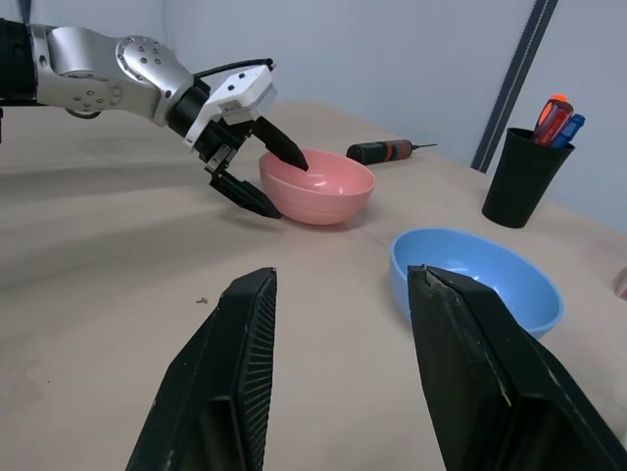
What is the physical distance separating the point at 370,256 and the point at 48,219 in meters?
0.304

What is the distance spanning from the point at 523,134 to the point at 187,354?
0.547 m

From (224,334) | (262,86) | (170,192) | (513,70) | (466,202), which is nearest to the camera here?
(224,334)

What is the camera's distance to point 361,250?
0.395 m

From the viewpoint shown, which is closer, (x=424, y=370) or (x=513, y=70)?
(x=424, y=370)

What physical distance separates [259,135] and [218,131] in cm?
6.3

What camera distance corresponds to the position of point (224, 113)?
1.106ft

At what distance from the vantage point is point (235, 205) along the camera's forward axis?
1.406ft

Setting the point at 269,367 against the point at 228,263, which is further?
the point at 228,263

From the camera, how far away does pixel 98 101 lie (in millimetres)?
331

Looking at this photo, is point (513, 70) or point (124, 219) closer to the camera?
point (124, 219)

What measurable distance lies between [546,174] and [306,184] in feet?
0.946

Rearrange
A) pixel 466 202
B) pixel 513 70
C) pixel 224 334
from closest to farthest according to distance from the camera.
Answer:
1. pixel 224 334
2. pixel 466 202
3. pixel 513 70

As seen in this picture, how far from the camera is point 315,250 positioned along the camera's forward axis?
1.248 ft

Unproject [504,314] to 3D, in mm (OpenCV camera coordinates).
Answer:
(34, 14, 68)

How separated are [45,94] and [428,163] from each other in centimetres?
59.0

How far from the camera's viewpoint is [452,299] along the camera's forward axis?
74mm

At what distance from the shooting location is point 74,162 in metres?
0.452

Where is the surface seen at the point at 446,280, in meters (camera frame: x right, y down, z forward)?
(0.029, 0.009, 0.081)

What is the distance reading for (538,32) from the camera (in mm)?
763

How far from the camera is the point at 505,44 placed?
0.804m

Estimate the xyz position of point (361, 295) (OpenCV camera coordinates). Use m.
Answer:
(0.045, 0.052, 0.332)

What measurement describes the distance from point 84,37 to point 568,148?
0.508 meters
